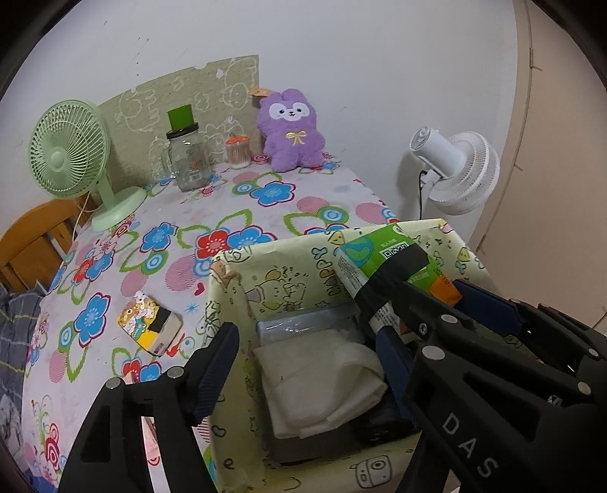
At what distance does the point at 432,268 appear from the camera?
5.21 inches

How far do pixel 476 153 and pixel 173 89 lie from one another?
812 millimetres

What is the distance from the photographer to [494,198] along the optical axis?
840 millimetres

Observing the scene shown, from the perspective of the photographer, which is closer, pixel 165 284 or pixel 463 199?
pixel 165 284

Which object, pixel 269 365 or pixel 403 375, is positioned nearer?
pixel 403 375

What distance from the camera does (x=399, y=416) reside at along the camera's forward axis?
0.345 ft

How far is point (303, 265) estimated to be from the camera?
0.571ft

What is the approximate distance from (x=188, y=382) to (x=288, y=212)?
323 mm

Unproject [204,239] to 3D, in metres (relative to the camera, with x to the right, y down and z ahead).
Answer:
(-0.154, -0.040, 0.329)

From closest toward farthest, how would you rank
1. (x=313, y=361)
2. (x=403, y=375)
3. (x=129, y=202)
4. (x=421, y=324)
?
1. (x=403, y=375)
2. (x=421, y=324)
3. (x=313, y=361)
4. (x=129, y=202)

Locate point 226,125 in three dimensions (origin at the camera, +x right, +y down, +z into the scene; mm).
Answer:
(-203, -356, 493)

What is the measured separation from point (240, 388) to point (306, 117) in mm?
517

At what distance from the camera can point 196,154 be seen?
40.5cm

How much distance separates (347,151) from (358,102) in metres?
0.159

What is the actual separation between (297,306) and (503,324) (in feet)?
0.530

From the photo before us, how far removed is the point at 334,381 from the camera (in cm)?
12.1

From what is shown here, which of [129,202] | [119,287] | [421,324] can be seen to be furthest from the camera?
[129,202]

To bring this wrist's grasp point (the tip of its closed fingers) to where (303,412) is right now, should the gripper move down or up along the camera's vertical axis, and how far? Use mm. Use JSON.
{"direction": "down", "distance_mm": 45}

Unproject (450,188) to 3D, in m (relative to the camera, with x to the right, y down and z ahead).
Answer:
(0.415, -0.222, 0.554)

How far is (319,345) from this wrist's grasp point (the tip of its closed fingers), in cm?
3.6

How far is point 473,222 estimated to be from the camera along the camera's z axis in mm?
1013

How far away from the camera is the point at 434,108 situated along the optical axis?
568mm

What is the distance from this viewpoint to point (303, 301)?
0.201m

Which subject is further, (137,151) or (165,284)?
(137,151)

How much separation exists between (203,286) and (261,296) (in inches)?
4.59

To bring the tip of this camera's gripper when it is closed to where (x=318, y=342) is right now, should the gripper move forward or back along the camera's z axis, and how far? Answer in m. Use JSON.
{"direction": "forward", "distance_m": 0.031}

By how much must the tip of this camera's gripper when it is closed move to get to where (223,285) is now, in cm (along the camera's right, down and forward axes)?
(-5.4, -2.1, 1.5)
